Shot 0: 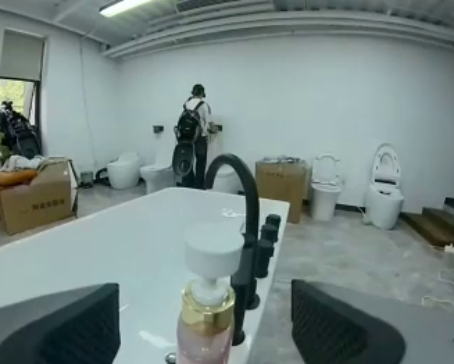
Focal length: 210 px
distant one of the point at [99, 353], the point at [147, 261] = the point at [147, 261]
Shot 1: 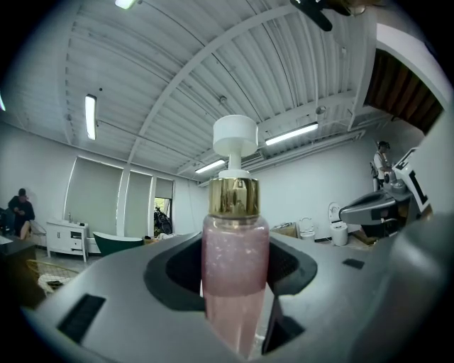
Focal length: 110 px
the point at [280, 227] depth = 2.4 metres
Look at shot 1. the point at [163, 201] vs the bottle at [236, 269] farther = the point at [163, 201]
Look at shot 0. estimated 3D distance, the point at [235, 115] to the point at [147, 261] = 2.6 metres
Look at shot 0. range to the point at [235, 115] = 3.0 metres
